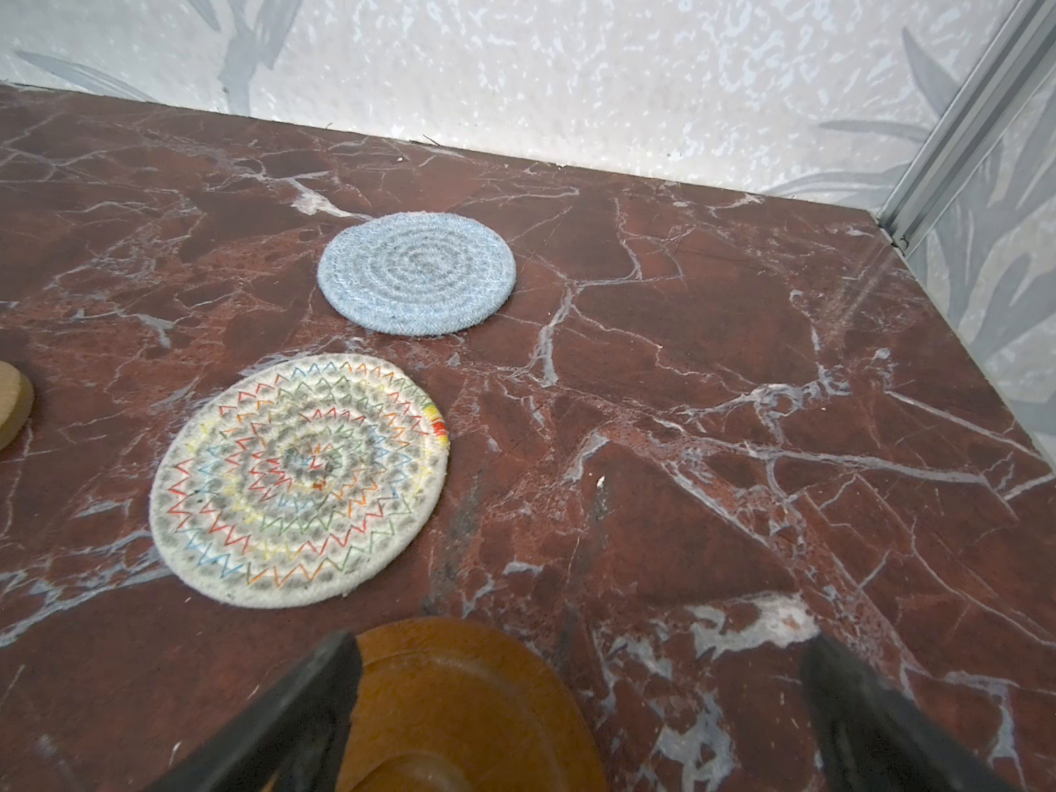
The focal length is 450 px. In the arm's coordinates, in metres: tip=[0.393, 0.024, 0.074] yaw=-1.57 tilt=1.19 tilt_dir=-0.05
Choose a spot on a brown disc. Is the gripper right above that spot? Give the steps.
Brown disc: at (465, 713)
Going straight down, the gripper lands at: (546, 705)
Error right in the image ≈ -0.024 m
Error up in the image ≈ -0.002 m
Image right, in the arm's axes = (cos(yaw), sin(yaw)) = (cos(-1.57), sin(-1.57)) = (0.001, -1.000)
Image up, in the arm's axes = (-sin(yaw), cos(yaw)) = (1.000, 0.001)
Move = error right × image right + error up × image up = -0.024 × (0.001, -1.000) + (-0.002) × (1.000, 0.001) = (-0.002, 0.024) m
New position = tip + move = (0.393, 0.024) + (-0.002, 0.024) = (0.391, 0.048) m
Distance to move = √((-0.002)² + 0.024²) = 0.024 m
Lined up (within 0.02 m)? 0.024 ≥ 0.02, so no
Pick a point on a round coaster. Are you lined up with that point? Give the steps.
Round coaster: at (302, 474)
Going straight down, the gripper lands at: (546, 705)
Error right in the image ≈ -0.097 m
Error up in the image ≈ 0.071 m
Image right, in the arm's axes = (cos(yaw), sin(yaw)) = (cos(-1.57), sin(-1.57)) = (0.001, -1.000)
Image up, in the arm's axes = (-sin(yaw), cos(yaw)) = (1.000, 0.001)
Move = error right × image right + error up × image up = -0.097 × (0.001, -1.000) + 0.071 × (1.000, 0.001) = (0.071, 0.097) m
New position = tip + move = (0.393, 0.024) + (0.071, 0.097) = (0.464, 0.121) m
Distance to move = √(0.071² + 0.097²) = 0.120 m
Lined up (within 0.02 m)? 0.120 ≥ 0.02, so no
